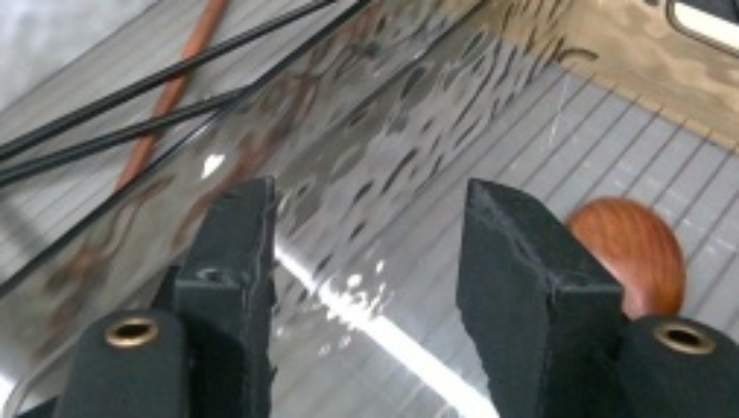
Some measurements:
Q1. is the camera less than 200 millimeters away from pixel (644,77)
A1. No.

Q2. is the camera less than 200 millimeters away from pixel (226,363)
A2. Yes.

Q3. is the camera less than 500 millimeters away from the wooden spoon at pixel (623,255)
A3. Yes.

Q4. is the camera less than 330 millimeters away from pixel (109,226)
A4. Yes.

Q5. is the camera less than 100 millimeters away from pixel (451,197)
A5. No.

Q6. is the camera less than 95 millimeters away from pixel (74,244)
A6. No.

